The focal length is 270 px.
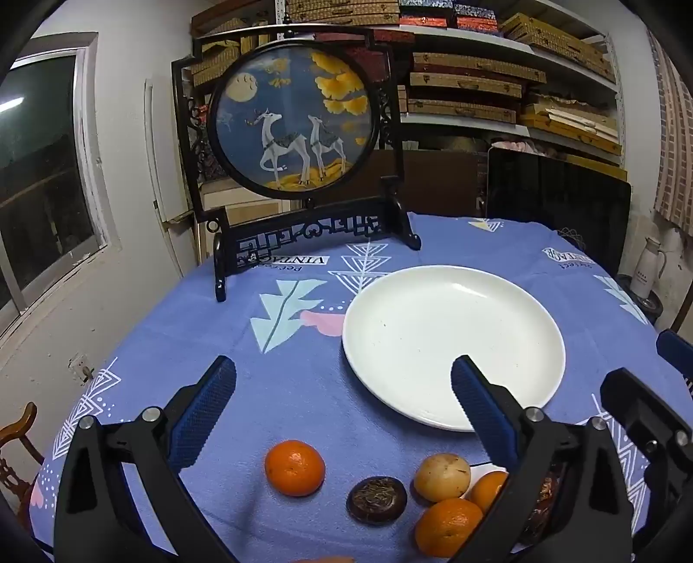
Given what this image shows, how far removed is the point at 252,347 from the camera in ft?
1.00

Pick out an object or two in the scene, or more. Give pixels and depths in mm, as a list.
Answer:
- round orange tangerine (488,490): 118 mm

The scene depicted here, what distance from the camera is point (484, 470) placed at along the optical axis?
15.4 centimetres

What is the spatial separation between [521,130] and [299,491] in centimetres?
144.2

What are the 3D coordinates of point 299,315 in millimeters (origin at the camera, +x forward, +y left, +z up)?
(349, 58, -41)

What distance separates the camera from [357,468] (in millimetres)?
175

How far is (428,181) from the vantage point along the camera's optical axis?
109.2cm

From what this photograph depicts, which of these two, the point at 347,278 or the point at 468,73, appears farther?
the point at 468,73

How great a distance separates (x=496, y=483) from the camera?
11.9cm

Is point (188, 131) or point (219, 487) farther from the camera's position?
point (188, 131)

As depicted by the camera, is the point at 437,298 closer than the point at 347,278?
Yes

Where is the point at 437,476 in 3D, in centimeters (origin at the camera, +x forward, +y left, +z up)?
(14.0, -6.5, -13.1)

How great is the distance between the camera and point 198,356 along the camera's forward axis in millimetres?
291

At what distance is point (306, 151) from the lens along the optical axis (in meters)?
0.42

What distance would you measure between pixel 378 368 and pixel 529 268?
0.35m

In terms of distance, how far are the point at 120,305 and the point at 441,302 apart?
1.30 m

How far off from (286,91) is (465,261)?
432 millimetres

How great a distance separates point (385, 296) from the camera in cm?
33.8
